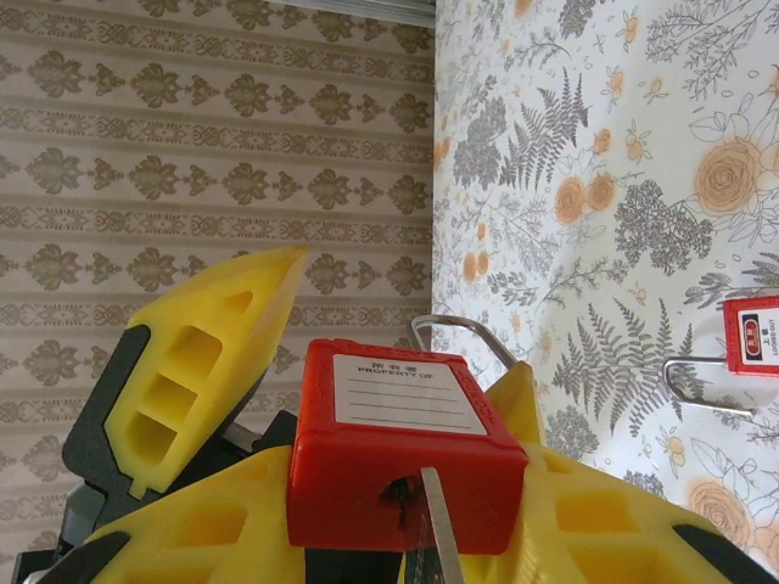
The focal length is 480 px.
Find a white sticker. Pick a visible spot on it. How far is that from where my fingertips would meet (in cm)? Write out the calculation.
Where the fingertips would meet: at (399, 472), depth ≈ 9.3 cm
White sticker: at (380, 392), depth ≈ 8.9 cm
Ahead = object depth - fingertip depth = 8.9 - 9.3 = -0.4 cm
Right of the fingertips ≈ -0.4 cm
Down from the fingertips ≈ -1.7 cm
Distance = √(ahead² + right² + down²) = √((-0.4)² + (-0.4)² + (-1.7)²) = 1.8 cm
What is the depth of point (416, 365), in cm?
10.4
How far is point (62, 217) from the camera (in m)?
0.695
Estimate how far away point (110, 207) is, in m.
0.711
